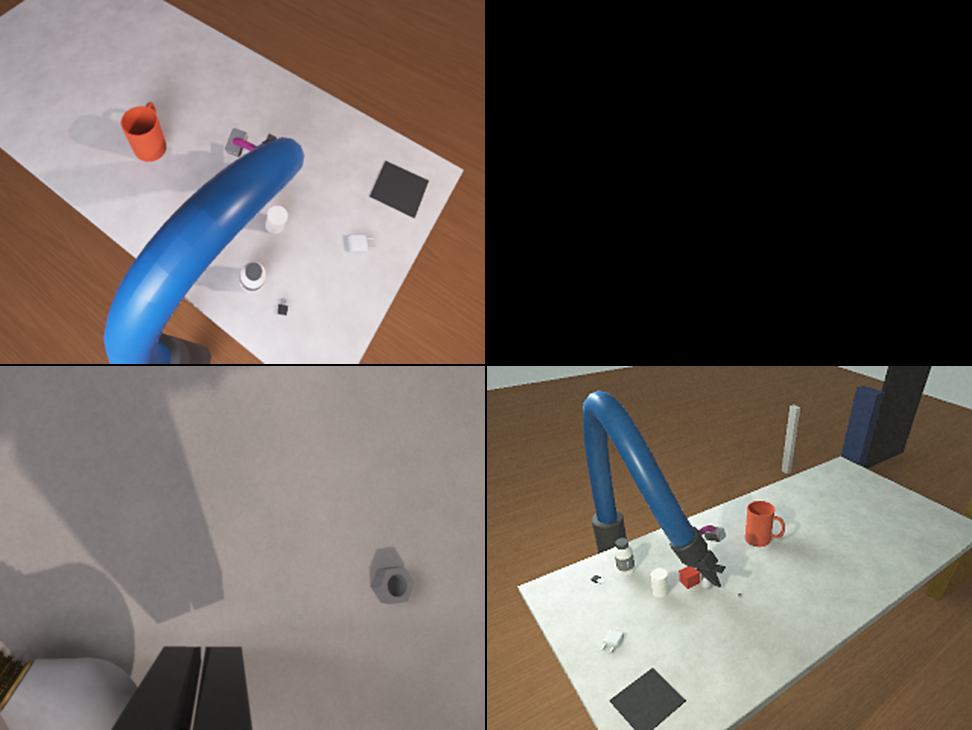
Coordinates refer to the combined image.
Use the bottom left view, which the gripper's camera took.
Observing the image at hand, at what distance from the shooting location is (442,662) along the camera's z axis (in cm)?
15.3

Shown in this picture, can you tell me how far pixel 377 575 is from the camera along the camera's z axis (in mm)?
145

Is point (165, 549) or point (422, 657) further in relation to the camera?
point (422, 657)

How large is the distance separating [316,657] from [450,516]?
58mm

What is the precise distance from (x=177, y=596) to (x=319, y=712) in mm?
50

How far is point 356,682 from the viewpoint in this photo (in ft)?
0.474

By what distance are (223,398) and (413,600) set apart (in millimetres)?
78

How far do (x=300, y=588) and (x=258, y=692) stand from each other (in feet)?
0.096

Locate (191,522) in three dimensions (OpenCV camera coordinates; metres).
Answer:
(-0.013, -0.006, 0.132)

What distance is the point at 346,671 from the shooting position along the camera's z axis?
14.4 cm

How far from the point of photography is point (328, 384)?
0.471ft

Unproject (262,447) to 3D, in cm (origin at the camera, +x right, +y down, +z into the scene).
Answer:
(0.5, -2.6, 13.8)

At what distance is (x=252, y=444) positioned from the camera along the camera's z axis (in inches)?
5.39

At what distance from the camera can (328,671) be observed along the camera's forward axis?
142 mm

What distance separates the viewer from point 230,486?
135 mm

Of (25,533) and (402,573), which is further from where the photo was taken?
(402,573)

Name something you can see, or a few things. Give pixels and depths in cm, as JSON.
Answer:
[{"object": "bulb", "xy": [44, 688], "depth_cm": 10.2}, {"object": "nut", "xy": [402, 585], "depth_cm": 14.6}]
